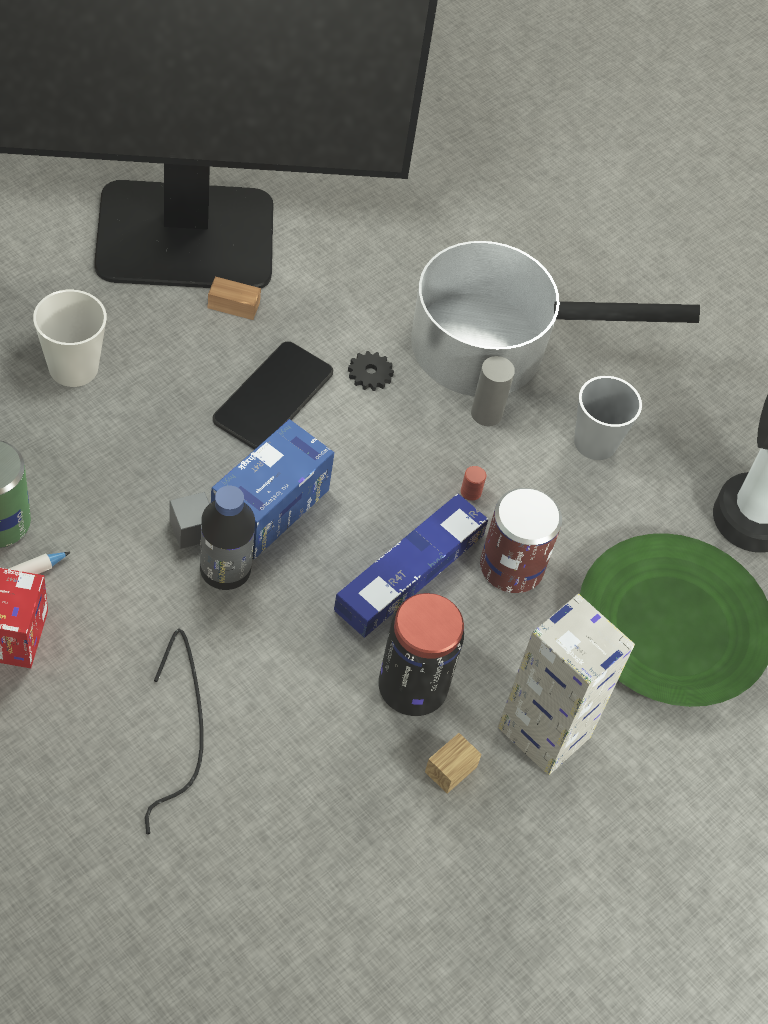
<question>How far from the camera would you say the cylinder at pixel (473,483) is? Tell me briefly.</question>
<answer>Close to 6.3ft.</answer>
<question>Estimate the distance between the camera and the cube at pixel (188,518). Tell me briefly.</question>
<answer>It's 6.1ft away.</answer>
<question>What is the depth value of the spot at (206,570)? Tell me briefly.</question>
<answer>It's roughly 6.0ft from the lens.</answer>
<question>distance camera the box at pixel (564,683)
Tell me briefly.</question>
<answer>5.4ft from the camera.</answer>
